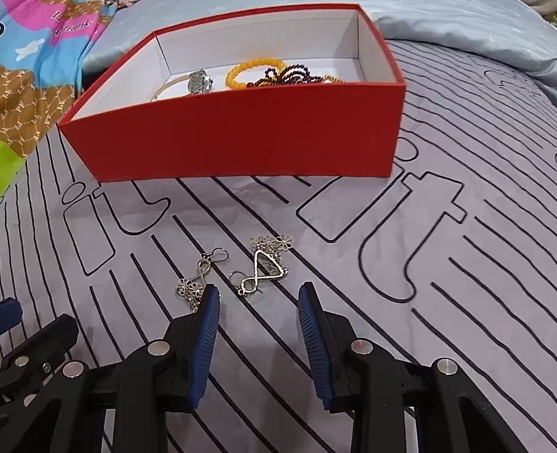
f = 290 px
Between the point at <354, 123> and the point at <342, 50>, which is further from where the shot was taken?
The point at <342, 50>.
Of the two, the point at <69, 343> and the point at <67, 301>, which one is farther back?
The point at <67, 301>.
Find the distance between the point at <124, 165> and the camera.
7.4 inches.
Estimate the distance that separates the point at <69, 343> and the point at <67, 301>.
2.0 inches.
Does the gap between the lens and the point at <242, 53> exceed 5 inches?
Yes.
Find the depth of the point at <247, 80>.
10.3 inches.
